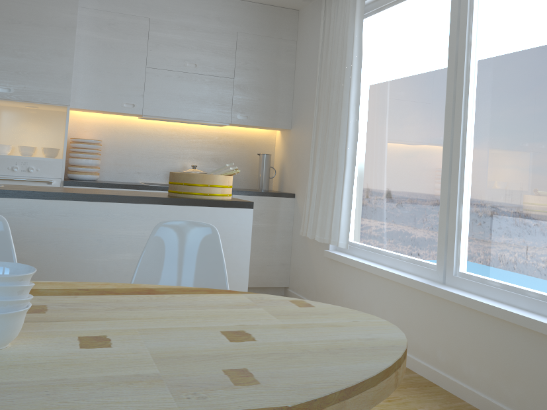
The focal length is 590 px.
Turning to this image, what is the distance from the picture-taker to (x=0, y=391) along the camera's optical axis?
1002 millimetres

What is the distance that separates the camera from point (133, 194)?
10.8 ft

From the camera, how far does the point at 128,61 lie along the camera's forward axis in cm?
495

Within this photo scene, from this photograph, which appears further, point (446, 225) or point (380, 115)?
point (380, 115)

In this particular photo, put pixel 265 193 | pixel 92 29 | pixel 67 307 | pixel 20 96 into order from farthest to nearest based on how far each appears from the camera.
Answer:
pixel 265 193 > pixel 92 29 > pixel 20 96 > pixel 67 307

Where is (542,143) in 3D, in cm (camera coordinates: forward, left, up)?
(282, -131, 30)

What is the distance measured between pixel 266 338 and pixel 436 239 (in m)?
2.39

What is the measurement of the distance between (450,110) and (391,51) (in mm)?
888

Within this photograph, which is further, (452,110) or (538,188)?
(452,110)

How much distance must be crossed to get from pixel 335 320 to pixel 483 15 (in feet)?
7.65

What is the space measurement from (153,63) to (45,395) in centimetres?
437

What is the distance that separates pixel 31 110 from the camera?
5.06 m

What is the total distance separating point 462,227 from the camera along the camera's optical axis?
3341 mm

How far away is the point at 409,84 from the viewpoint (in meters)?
3.88

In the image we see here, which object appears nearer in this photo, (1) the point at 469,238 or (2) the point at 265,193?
(1) the point at 469,238

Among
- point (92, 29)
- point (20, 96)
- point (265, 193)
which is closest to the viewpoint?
point (20, 96)

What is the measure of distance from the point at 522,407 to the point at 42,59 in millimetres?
4003

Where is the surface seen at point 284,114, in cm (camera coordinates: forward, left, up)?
(550, -10, 86)

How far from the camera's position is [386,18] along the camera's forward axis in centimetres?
418

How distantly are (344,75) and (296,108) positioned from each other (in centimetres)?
111

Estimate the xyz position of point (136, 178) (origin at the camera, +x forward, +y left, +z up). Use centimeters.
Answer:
(544, 127, 25)

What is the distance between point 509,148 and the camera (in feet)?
9.91

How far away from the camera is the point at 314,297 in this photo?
4.92m
